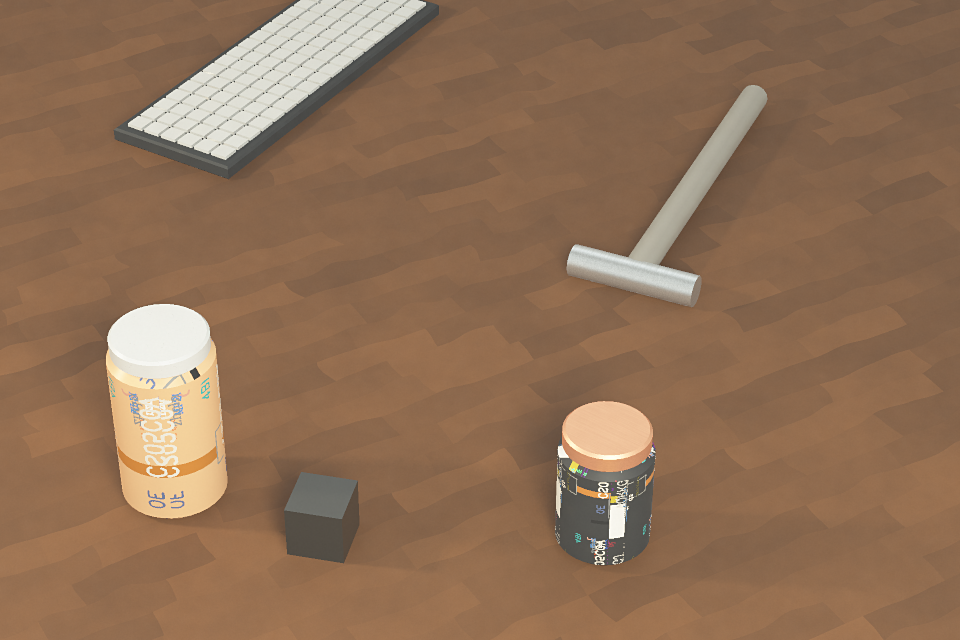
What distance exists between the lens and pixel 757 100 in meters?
1.99

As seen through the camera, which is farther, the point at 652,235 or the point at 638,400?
the point at 652,235

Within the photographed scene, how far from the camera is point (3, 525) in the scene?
1.55 m

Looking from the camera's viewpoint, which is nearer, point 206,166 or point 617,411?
point 617,411

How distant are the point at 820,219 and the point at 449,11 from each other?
0.50m

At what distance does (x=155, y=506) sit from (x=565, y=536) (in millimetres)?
297

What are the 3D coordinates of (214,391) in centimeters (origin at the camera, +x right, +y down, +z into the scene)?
(-18.8, 5.1, 150.8)

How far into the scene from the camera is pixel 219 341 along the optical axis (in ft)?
5.65

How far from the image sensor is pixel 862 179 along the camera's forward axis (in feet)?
6.29

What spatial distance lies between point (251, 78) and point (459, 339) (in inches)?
17.16

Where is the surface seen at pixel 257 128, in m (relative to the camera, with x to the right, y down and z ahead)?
(-0.204, -0.176, 1.956)

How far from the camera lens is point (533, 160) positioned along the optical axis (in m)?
1.94

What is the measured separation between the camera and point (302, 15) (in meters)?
2.12

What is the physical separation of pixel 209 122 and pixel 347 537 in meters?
0.58

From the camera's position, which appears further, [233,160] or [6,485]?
[233,160]

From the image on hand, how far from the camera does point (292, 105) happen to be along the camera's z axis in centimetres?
198.6

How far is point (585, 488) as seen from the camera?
4.815ft

